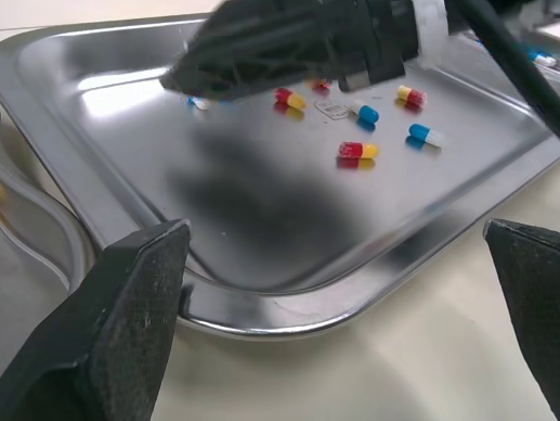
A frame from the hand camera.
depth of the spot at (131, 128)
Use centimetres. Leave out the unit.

19.6

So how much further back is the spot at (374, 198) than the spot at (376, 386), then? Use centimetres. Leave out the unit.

6.4

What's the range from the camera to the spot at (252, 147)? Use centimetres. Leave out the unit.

19.9

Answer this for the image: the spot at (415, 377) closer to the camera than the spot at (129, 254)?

no

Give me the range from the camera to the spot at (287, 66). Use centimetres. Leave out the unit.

15.4

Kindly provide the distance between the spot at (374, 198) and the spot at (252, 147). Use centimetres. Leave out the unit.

6.1

